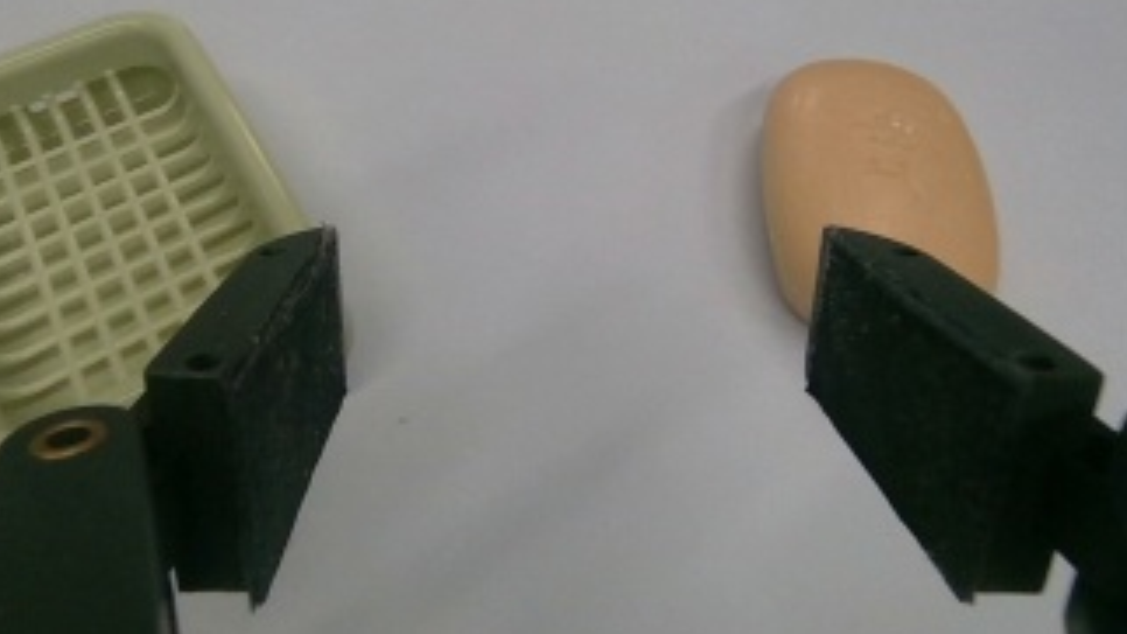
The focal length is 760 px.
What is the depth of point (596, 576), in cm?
16.0
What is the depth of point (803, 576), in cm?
16.0
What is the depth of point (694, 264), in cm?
20.5
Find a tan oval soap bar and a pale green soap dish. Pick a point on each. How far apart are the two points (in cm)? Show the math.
Tan oval soap bar: at (869, 166), depth ≈ 19.4 cm
Pale green soap dish: at (78, 190), depth ≈ 20.6 cm
Difference in the image plane ≈ 21.0 cm
Depth difference = 20.6 - 19.4 = 1.2 cm
Distance = sqrt(difference in the image plane^2 + depth difference^2) = sqrt(21.0^2 + 1.2^2) = 21.0 cm
